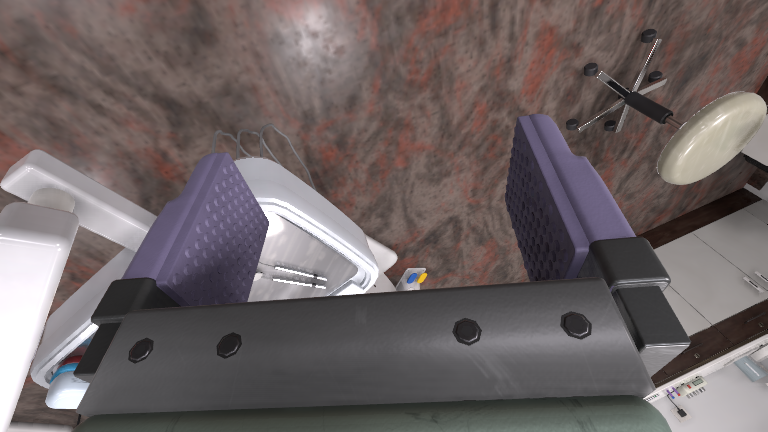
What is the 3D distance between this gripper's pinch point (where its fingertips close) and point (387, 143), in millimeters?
1262

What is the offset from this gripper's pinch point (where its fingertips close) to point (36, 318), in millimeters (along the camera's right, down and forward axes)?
(-358, 121, 241)

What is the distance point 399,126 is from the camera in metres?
1.33

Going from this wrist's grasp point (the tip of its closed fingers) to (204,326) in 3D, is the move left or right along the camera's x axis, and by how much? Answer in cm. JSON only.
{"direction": "left", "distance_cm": 3.2}

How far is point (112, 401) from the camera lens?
0.06 metres

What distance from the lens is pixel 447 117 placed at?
4.522 feet

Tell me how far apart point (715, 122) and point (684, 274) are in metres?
1.86

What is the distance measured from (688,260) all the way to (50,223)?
131.68 inches

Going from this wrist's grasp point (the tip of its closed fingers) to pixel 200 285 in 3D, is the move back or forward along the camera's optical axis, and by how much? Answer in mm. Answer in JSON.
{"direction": "back", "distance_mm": 30}

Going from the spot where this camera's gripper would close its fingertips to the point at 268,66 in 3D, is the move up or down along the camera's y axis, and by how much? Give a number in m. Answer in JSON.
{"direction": "up", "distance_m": 0.418}

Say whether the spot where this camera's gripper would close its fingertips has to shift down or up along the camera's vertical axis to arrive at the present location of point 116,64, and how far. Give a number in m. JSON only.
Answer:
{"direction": "up", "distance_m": 0.371}

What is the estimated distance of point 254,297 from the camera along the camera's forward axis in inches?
23.49

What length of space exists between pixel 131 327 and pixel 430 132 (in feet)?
4.57

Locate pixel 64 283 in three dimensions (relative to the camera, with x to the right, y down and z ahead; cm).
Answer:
(-116.0, 24.5, 129.9)

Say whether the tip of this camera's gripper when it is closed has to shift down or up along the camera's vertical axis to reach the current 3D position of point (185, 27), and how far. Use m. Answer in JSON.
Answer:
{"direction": "up", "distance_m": 0.463}

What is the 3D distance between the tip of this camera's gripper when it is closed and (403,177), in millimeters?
1393

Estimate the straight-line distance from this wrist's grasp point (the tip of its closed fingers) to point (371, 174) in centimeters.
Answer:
132.2

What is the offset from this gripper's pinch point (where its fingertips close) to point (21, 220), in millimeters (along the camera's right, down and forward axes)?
(-343, 19, 211)

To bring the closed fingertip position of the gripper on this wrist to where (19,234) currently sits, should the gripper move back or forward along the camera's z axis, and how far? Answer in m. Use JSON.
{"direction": "forward", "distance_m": 0.199}

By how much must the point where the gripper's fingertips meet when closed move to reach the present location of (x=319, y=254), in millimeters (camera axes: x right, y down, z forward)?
(-101, 77, 448)
